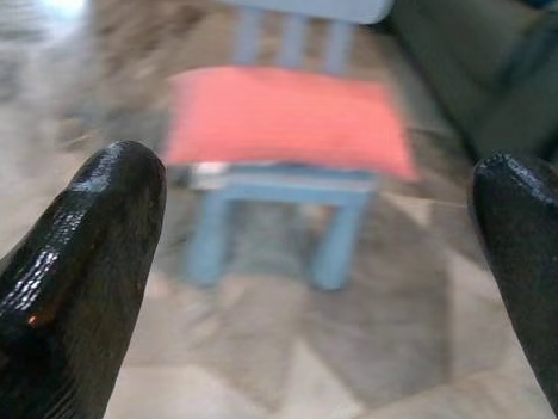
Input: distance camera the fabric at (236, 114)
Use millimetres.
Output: approximately 834 mm
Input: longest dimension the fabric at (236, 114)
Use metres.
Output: approximately 0.411 m
